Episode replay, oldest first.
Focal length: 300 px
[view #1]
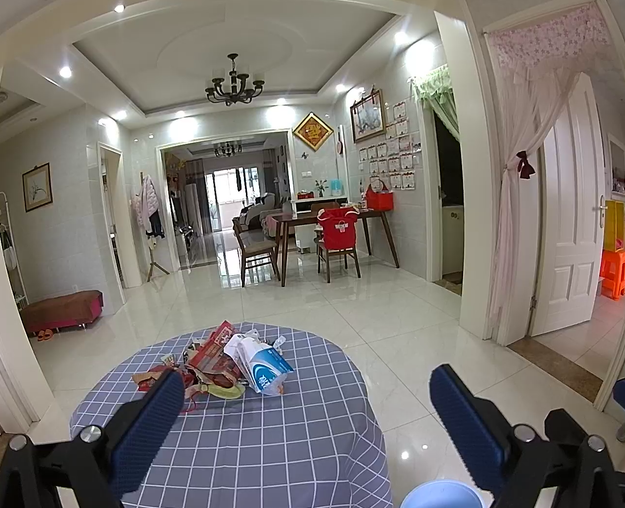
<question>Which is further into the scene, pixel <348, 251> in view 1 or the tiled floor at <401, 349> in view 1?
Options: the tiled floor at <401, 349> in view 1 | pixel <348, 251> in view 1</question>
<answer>pixel <348, 251> in view 1</answer>
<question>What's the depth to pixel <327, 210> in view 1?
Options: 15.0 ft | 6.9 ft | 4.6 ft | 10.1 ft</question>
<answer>10.1 ft</answer>
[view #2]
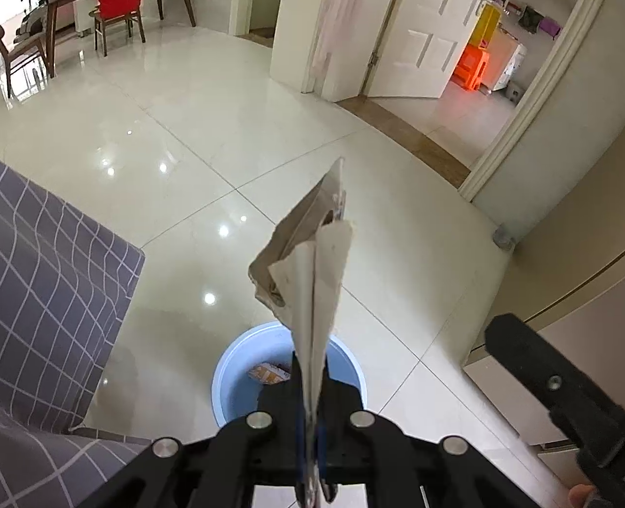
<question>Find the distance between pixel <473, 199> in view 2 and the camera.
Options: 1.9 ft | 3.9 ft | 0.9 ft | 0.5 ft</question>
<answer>3.9 ft</answer>
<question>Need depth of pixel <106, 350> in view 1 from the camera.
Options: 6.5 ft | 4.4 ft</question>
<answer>6.5 ft</answer>
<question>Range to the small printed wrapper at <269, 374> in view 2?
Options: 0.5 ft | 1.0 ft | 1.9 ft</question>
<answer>1.9 ft</answer>
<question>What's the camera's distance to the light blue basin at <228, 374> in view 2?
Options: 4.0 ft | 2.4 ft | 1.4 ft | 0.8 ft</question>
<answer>1.4 ft</answer>
